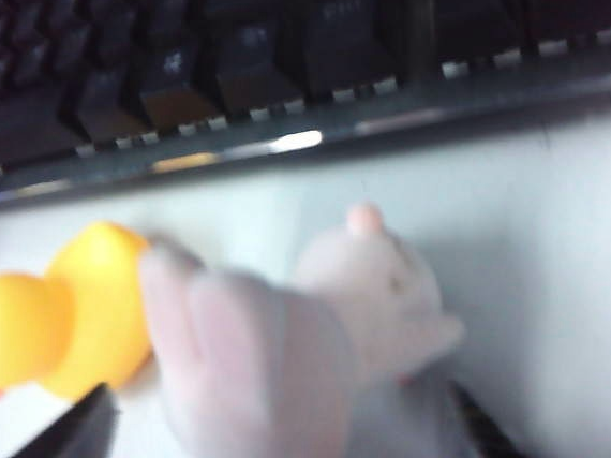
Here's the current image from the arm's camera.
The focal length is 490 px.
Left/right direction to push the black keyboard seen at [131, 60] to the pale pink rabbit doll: right.
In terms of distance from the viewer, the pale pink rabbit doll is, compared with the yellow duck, closer.
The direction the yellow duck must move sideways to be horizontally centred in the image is right.
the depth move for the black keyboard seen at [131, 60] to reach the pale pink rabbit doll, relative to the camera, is closer
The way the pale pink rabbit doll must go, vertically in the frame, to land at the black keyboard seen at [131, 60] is up.
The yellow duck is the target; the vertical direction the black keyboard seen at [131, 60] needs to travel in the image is down.
